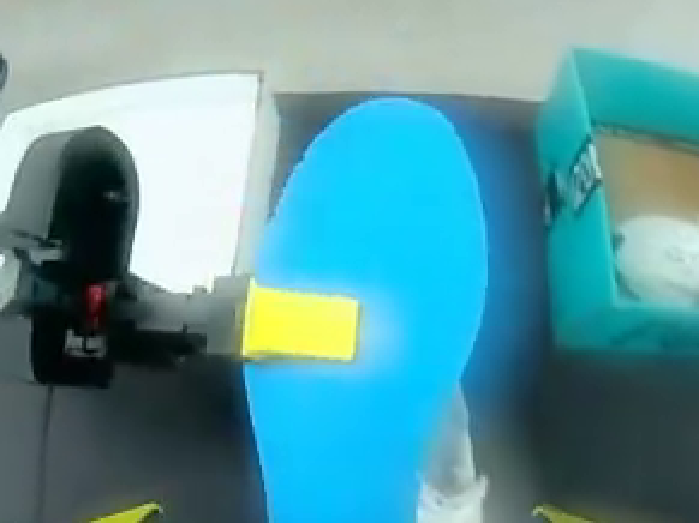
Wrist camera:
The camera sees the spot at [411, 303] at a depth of 18.4 cm.
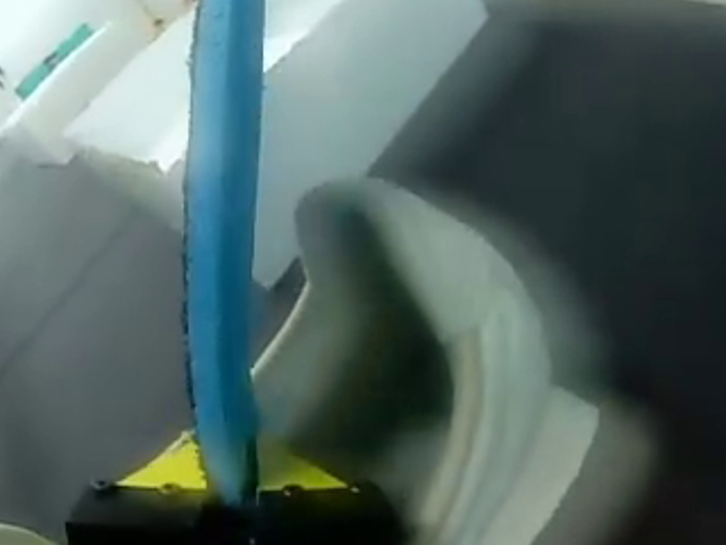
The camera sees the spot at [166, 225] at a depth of 40.5 cm.
